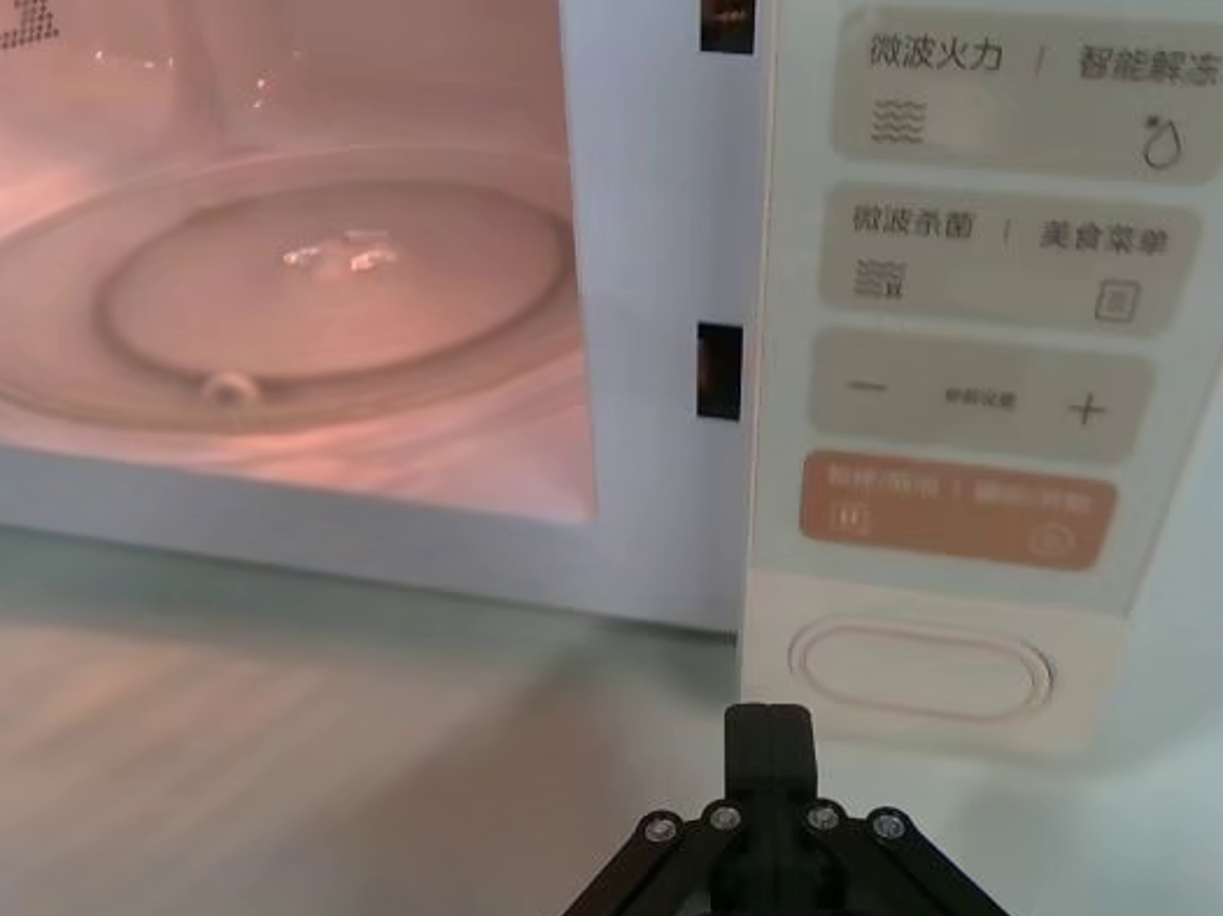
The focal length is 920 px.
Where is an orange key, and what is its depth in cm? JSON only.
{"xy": [953, 511], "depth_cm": 17.9}
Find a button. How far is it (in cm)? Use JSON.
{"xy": [921, 672], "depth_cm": 20.5}
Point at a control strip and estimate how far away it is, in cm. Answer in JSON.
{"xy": [1000, 290], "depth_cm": 15.3}
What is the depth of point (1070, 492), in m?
0.172
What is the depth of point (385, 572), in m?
0.259
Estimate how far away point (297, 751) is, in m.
0.231
